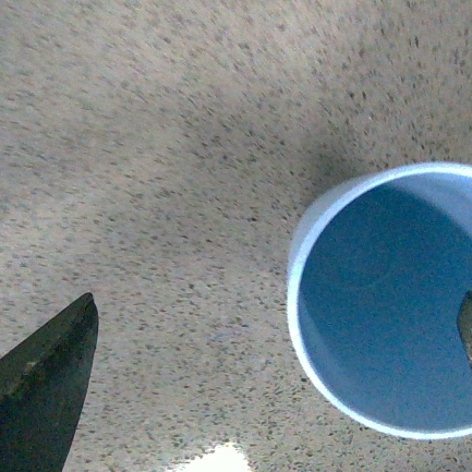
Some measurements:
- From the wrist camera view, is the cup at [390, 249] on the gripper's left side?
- no
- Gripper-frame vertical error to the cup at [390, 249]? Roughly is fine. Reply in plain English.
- The up/down move of the end effector in its own frame that lines it up with the cup at [390, 249] is 5 cm down.
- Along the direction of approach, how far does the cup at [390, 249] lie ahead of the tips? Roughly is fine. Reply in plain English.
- Projected onto the approach axis, the distance from the fingertips to the cup at [390, 249] comes to 10 cm.
